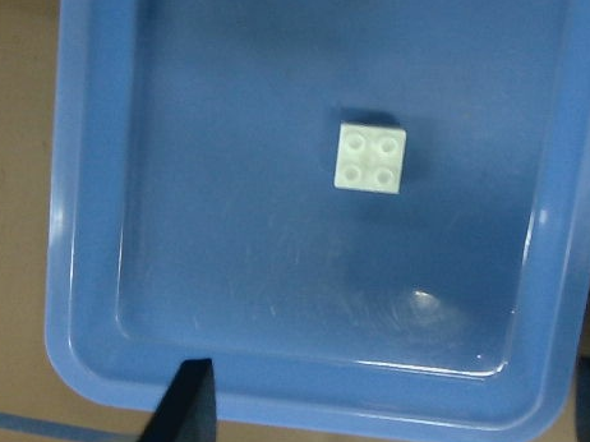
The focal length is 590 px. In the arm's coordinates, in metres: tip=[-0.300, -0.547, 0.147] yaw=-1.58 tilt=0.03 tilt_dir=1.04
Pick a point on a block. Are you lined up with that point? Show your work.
Block: pixel (369, 150)
Where the gripper would land: (385, 230)
Gap right in the image ≈ -0.007 m
Gap up in the image ≈ 0.046 m
Image right, in the arm's axes = (cos(yaw), sin(yaw)) = (cos(-1.58), sin(-1.58)) = (-0.009, -1.000)
Image up, in the arm's axes = (-sin(yaw), cos(yaw)) = (1.000, -0.009)
Move = gap right · image right + gap up · image up = -0.007 · (-0.009, -1.000) + 0.046 · (1.000, -0.009) = (0.046, 0.007) m
Target = tip + move = (-0.300, -0.547) + (0.046, 0.007) = (-0.254, -0.540) m
Length of the move = √(0.046² + 0.007²) = 0.047 m
Lined up (within 0.02 m)? 0.047 ≥ 0.02, so no
